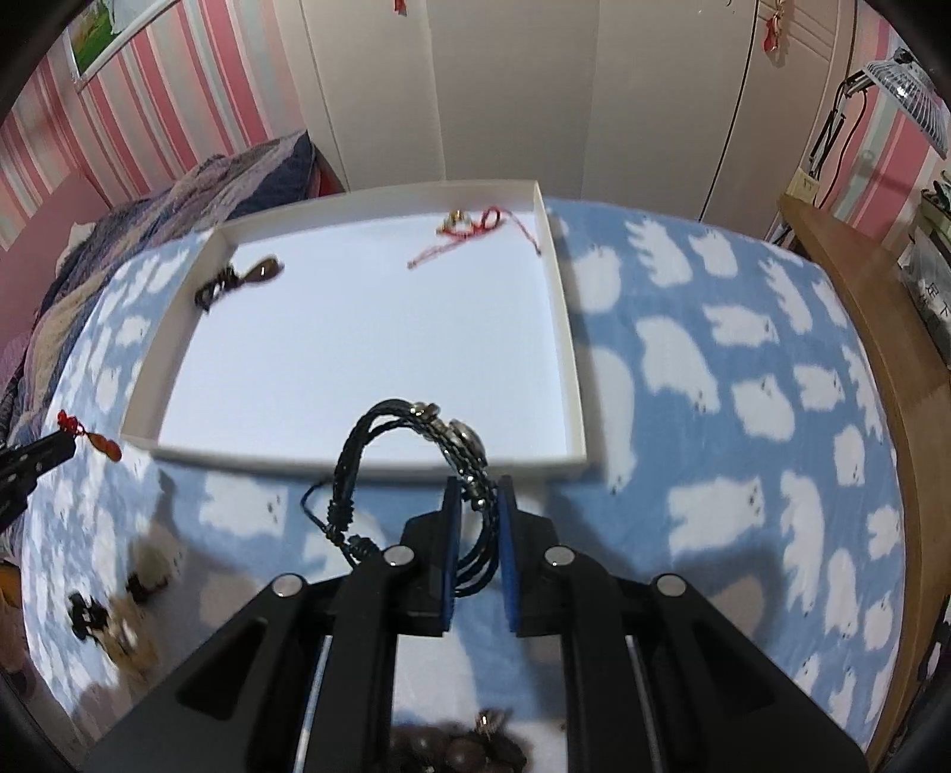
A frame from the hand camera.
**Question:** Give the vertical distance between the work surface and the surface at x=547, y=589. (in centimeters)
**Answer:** 11.8

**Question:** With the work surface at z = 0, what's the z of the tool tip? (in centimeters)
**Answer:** 6.7

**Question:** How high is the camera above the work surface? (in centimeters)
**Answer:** 19.8

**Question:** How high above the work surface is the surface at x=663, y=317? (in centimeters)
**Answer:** 0.0

